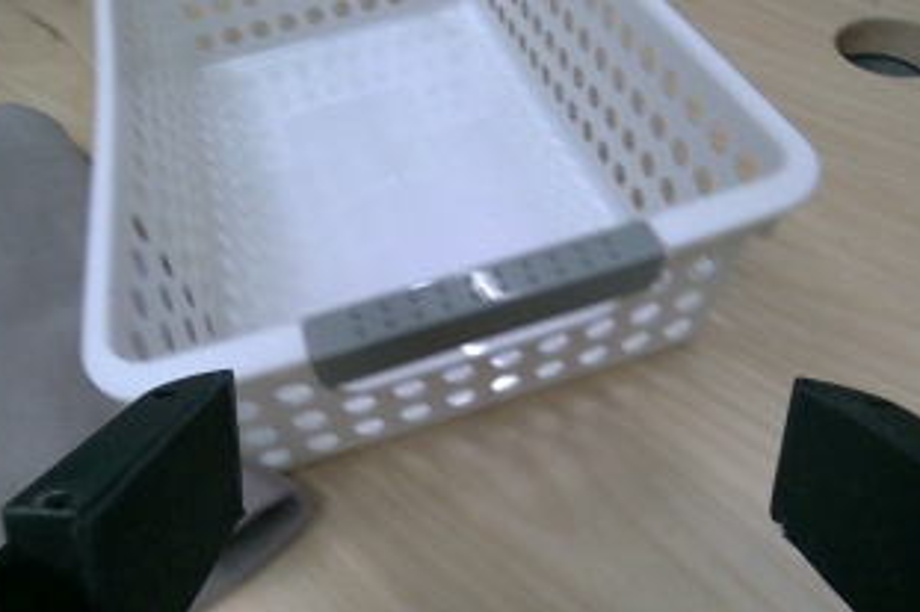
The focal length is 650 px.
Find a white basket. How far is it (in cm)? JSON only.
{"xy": [362, 152], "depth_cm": 28.1}
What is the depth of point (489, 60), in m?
0.31
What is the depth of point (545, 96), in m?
0.28
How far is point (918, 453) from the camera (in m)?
0.07
